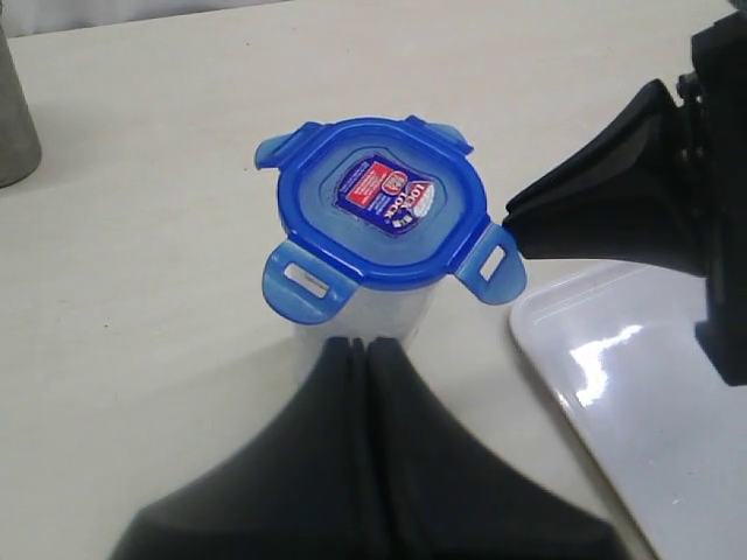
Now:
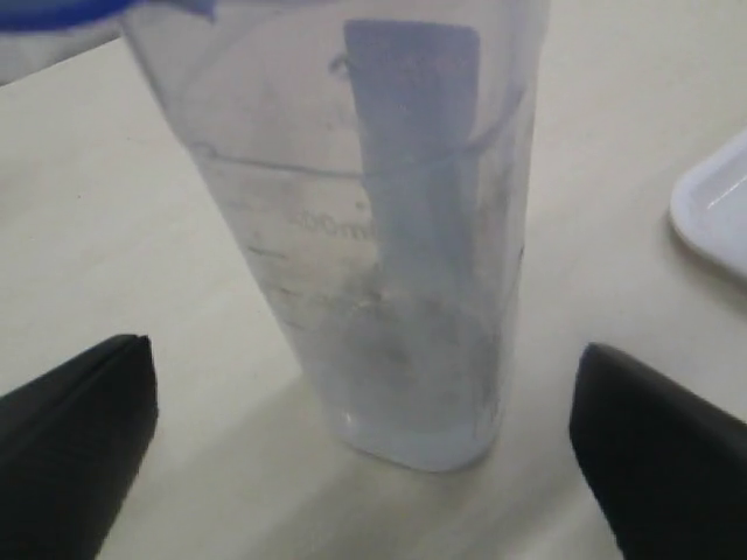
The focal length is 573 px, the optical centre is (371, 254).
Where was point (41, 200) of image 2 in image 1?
[126, 159]
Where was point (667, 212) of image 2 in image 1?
[509, 313]
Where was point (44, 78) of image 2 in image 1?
[129, 36]
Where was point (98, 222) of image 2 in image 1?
[168, 194]
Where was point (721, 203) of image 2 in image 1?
[538, 318]
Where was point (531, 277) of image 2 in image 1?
[424, 328]
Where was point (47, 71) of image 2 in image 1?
[131, 29]
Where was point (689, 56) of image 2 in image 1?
hidden
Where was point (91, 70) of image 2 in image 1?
[168, 44]
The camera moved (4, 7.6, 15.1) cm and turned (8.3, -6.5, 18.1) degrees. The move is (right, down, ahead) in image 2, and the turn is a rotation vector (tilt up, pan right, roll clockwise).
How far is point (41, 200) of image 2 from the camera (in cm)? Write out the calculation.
In image 1: (126, 159)
Lens distortion: small
Corrected for the turn = (126, 159) rotated by (-8.3, 6.5, -18.1) degrees = (196, 311)
Shift in x = 196 − 41 = 155 px
Pixels from centre = 196 − 371 = -175 px
Depth = (focal length × move right − pixels from centre × move ahead) / shift = (573 × 4 − (-175) × 15.1) / 155 = (2292 − (-2642.5)) / 155 = 4934.5 / 155 = 31.8 cm
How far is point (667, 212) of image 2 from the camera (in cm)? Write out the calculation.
In image 1: (509, 313)
Lens distortion: small
Corrected for the turn = (509, 313) rotated by (-8.3, 6.5, -18.1) degrees = (609, 342)
Shift in y = 342 − 212 = 130 px
Pixels from centre = 342 − 254 = 88 px
Depth = (focal length × move down − pixels from centre × move ahead) / shift = (573 × 7.6 − 88 × 15.1) / 130 = (4354.8 − 1328.8) / 130 = 3026 / 130 = 23.3 cm
